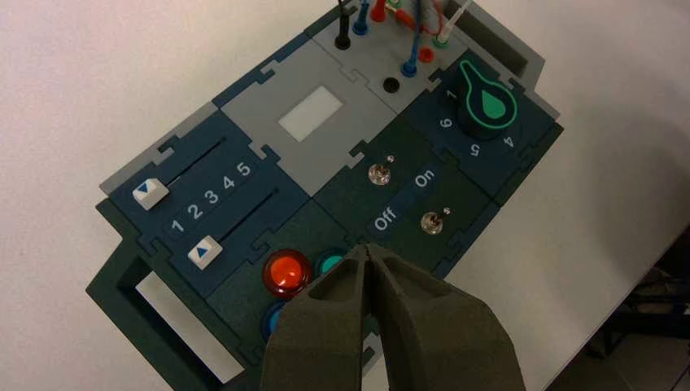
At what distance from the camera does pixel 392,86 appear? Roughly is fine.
0.29 metres
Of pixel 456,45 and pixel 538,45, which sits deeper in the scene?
Pixel 538,45
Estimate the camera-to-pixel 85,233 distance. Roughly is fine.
0.31 metres
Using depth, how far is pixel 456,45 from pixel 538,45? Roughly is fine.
0.18 metres
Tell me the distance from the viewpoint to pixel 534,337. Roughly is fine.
0.32 metres
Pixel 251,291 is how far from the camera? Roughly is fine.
0.23 metres
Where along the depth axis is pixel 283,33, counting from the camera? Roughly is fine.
0.40 metres
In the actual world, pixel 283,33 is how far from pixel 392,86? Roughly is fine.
0.18 metres
